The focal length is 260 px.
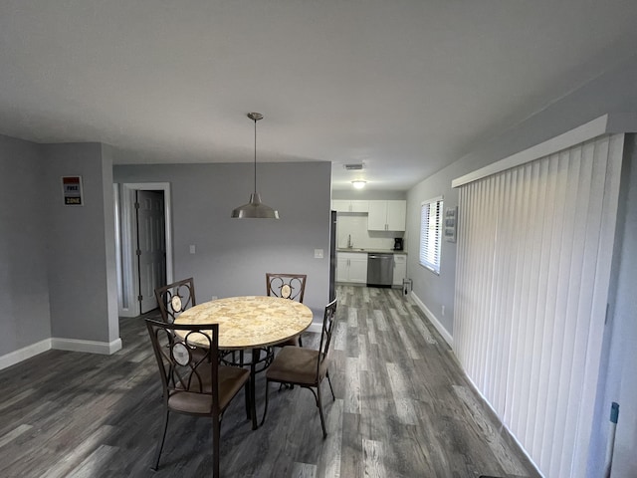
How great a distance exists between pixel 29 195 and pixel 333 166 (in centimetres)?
363

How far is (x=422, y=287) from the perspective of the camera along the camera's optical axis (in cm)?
479

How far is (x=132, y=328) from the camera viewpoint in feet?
12.4

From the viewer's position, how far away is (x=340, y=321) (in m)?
4.20

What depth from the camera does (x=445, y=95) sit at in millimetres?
1629

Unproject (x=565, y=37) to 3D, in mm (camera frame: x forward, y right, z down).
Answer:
(1108, 1053, -858)

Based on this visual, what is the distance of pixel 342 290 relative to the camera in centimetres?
612

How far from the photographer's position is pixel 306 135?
2486mm

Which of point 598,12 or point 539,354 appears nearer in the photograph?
point 598,12

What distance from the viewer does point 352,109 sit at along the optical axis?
186 centimetres

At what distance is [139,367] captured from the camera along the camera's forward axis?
2773 millimetres

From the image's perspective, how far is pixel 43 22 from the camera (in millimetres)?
1090

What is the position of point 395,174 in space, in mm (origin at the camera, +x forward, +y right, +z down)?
(4457, 1320, -1099)

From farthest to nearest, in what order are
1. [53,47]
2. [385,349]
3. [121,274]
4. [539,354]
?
1. [121,274]
2. [385,349]
3. [539,354]
4. [53,47]

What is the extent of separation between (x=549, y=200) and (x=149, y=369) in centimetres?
375

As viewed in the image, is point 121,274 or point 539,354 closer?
point 539,354

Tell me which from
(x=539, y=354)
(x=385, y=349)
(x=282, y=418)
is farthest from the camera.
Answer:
(x=385, y=349)

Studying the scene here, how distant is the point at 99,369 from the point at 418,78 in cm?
384

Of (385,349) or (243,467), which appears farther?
(385,349)

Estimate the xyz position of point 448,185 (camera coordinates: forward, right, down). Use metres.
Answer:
(3.57, 1.78, -0.73)

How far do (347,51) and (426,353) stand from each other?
3.22 m

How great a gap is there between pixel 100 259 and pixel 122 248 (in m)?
1.27

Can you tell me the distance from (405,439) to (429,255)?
3.15m
